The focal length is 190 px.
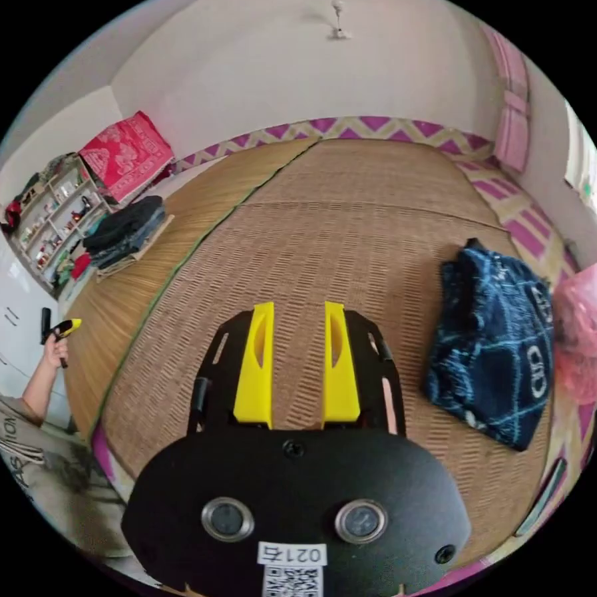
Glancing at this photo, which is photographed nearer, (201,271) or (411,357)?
(411,357)

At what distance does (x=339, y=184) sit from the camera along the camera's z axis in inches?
26.21

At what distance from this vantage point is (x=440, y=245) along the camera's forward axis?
0.38 metres

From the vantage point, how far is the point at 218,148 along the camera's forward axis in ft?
5.89

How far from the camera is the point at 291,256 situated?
0.45 meters

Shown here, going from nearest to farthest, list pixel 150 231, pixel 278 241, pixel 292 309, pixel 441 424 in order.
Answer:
1. pixel 441 424
2. pixel 292 309
3. pixel 278 241
4. pixel 150 231

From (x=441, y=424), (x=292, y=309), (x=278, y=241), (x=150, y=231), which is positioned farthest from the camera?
(x=150, y=231)

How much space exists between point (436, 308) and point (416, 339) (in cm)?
7.9

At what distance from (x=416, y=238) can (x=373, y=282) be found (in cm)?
19.7

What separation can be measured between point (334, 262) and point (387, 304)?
14.9cm

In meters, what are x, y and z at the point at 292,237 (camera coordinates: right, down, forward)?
(-0.016, -0.161, 0.489)

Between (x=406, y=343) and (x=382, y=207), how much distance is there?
434mm

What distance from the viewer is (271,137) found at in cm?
156.4

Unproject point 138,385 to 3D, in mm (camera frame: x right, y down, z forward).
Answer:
(-362, 189, 306)

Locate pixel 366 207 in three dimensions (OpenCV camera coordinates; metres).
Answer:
(0.205, -0.278, 0.522)

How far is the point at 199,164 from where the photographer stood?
202.2 cm

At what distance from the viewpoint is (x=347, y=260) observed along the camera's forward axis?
0.40m

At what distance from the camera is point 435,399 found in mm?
205

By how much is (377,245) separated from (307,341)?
0.28 m

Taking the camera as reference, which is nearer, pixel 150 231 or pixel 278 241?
pixel 278 241

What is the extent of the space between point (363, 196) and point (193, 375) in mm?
698

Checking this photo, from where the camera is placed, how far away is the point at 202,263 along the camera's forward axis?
1.670 ft

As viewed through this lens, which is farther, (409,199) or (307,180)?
(307,180)
